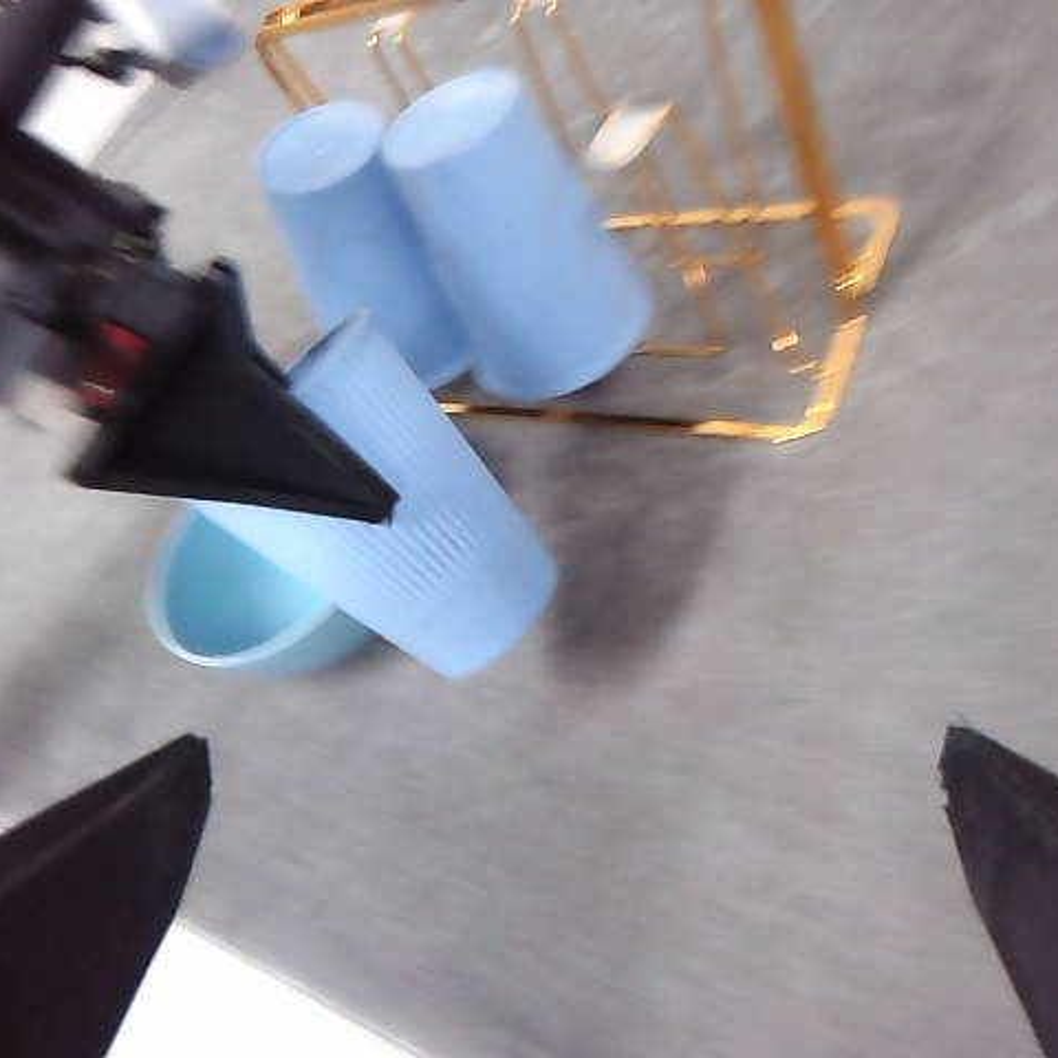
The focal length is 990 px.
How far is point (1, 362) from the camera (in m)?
0.231
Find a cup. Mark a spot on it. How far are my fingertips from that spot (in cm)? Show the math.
Where the fingertips would meet: pixel (583, 764), depth ~ 12.3 cm
Cup: pixel (545, 287), depth ~ 38.2 cm
Ahead = object depth - fingertip depth = 38.2 - 12.3 = 25.9 cm
Right of the fingertips ~ -1.2 cm
Down from the fingertips ~ -12.1 cm
Total distance = sqrt(ahead**2 + right**2 + down**2) = sqrt(25.9**2 + (-1.2)**2 + (-12.1)**2) = 28.6 cm
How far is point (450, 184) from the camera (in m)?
0.353
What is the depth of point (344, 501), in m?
0.262
